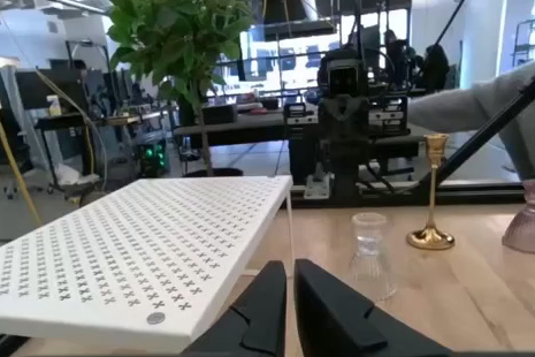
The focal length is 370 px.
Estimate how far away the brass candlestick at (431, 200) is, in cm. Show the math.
Actual size ~ 16.3 cm
Opposite edges: (431, 135), (431, 249)
Apparent size = 249 - 135 = 114 px
Depth = focal length * actual size / apparent size = 370 * 16.3 / 114 = 52.9 cm
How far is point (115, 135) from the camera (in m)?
4.711
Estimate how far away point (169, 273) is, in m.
0.241
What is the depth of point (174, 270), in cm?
24.6
